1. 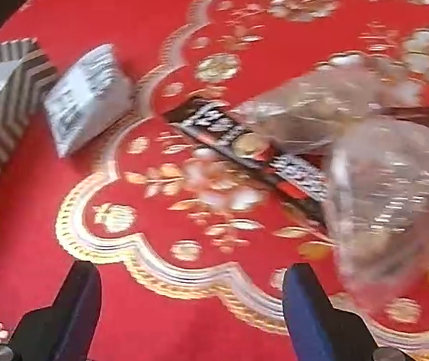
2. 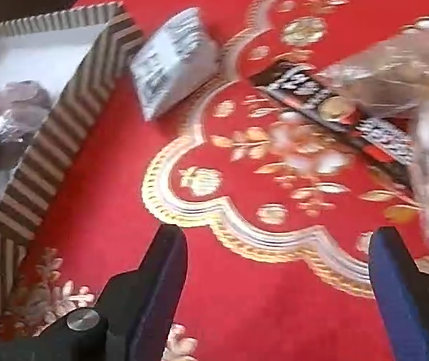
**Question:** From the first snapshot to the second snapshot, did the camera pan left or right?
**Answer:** Left.

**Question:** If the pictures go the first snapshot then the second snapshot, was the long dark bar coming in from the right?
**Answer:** No.

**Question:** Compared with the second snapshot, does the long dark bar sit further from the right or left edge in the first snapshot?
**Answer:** Right.

